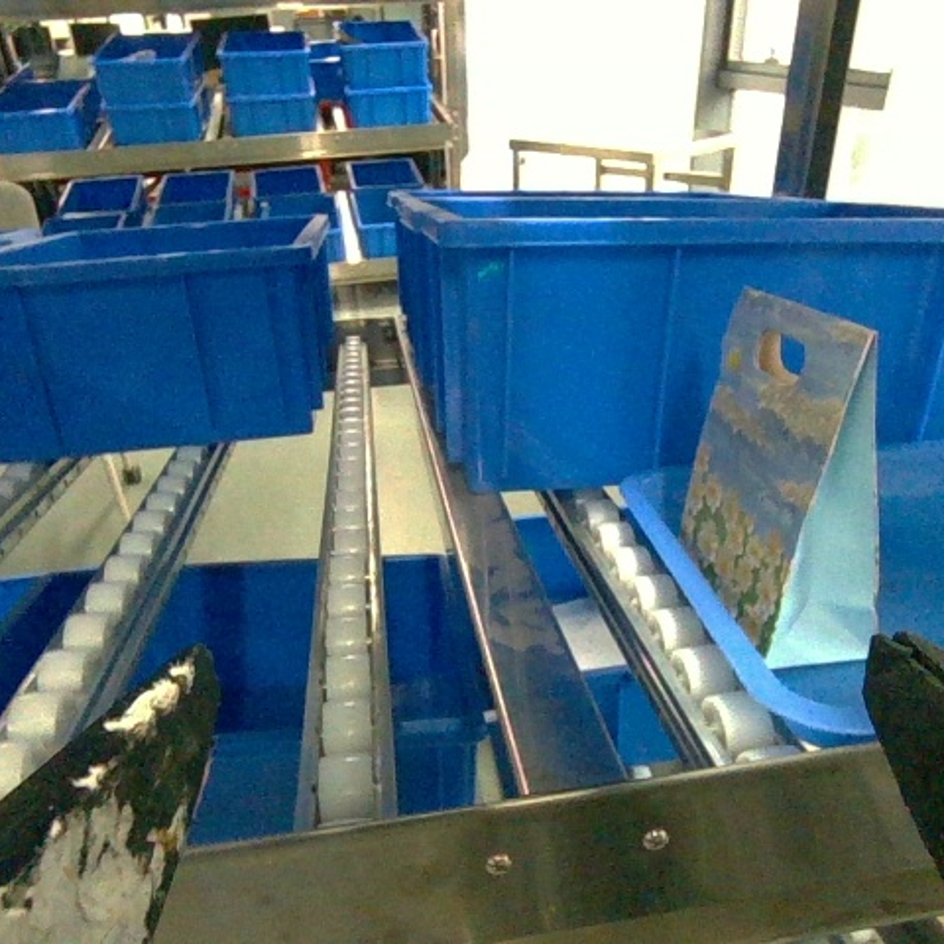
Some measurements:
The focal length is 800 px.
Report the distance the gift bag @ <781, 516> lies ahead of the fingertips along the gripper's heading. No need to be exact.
22 cm.

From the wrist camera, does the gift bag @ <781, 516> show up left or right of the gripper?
Right.

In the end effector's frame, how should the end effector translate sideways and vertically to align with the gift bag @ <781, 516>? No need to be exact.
Right: 12 cm / down: 12 cm.

